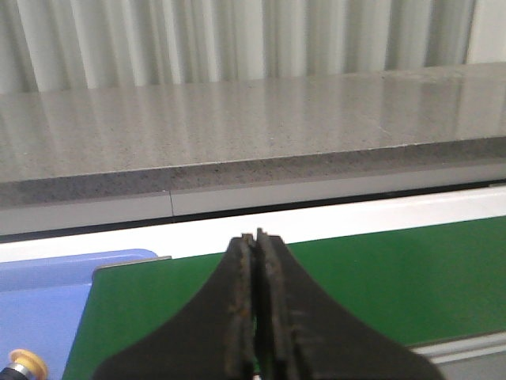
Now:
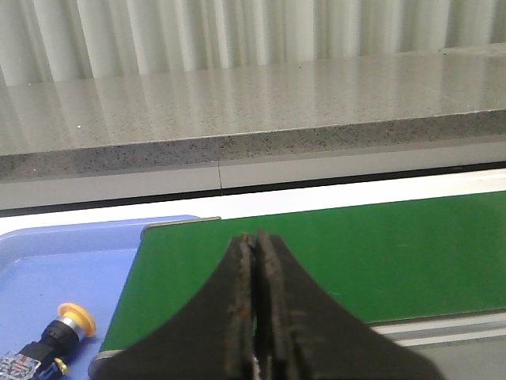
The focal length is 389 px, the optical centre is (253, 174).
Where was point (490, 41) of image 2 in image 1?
[424, 64]
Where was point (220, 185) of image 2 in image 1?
[172, 211]
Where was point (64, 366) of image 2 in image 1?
out of view
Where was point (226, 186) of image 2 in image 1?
[177, 213]
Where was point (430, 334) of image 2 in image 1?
hidden
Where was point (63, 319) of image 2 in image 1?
[15, 366]
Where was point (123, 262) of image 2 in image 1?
[73, 298]
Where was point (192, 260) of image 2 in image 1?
[142, 304]
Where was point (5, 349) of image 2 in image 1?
out of view
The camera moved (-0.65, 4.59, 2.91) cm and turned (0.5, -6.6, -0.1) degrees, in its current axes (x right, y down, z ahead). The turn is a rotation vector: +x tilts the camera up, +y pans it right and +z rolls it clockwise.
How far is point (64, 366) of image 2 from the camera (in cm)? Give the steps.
Match in image 1: out of view, so can't triangulate
Estimated depth ≈ 30.5 cm
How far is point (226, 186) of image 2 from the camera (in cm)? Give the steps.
Match in image 1: (177, 213)
Lens distortion: small
With the camera's turn undone = (177, 213) rotated by (-0.5, 6.6, 0.1) degrees = (223, 216)
Shift in y = 216 − 186 = 30 px
Pixels from centre = 216 − 174 = 42 px
Depth = (focal length × move down − pixels from centre × move ahead) / shift = (389 × 4.59 − 42 × 2.91) / 30 = (1785.51 − 122.22) / 30 = 1663.29 / 30 = 55.4 cm
